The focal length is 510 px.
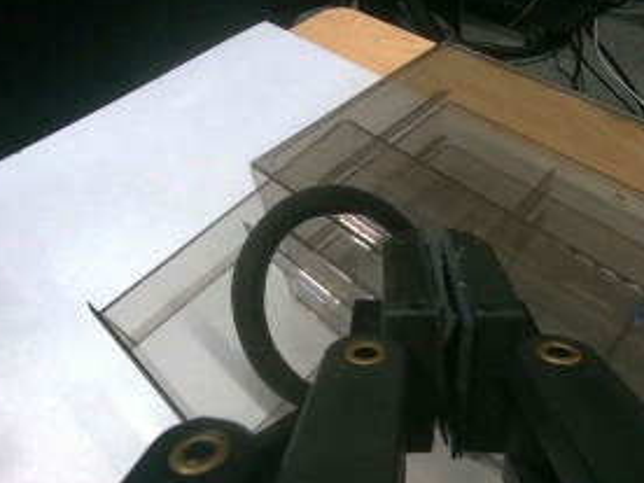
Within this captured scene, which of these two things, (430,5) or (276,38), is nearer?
(276,38)

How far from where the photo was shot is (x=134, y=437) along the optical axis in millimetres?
261

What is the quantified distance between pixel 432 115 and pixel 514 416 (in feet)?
0.778

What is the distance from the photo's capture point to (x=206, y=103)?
1.436 feet

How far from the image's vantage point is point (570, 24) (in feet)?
4.750

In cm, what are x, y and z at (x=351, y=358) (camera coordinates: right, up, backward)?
(0.4, -1.7, -7.2)

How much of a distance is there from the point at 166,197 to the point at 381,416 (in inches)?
13.26

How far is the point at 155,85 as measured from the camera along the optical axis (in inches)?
18.36

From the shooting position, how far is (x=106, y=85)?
579mm

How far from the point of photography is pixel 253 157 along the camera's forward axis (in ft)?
1.268

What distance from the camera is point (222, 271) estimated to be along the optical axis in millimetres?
227

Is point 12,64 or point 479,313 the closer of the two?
point 479,313

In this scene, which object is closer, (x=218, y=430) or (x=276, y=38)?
(x=218, y=430)

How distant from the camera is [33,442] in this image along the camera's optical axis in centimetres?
26.8

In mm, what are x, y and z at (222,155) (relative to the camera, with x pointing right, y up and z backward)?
(-73, 65, -392)

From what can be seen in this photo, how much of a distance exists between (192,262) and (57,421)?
0.437 feet

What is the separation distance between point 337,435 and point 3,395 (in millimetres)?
293

